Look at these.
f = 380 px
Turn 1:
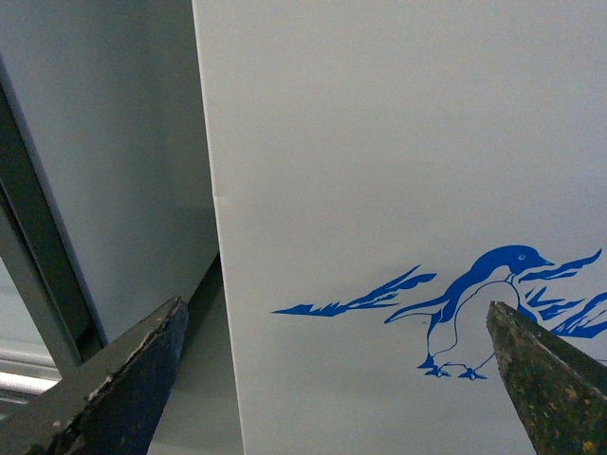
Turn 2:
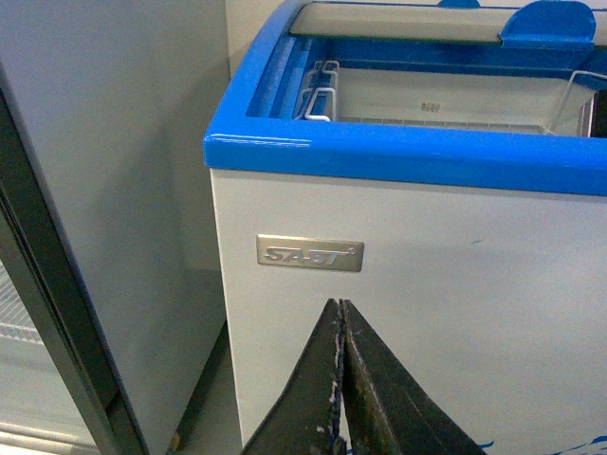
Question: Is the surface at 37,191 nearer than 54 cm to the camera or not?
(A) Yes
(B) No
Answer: A

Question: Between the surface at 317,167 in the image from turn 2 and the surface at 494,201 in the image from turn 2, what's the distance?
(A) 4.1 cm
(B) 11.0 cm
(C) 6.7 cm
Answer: B

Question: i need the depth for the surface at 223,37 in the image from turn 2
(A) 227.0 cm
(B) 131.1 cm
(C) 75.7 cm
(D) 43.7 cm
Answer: C

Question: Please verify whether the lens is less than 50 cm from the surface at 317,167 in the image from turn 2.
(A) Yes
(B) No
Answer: A

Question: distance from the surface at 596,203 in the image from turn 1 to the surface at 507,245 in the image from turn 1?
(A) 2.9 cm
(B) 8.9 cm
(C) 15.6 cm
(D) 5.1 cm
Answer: D

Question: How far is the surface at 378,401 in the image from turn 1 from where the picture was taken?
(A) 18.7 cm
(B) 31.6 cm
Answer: B

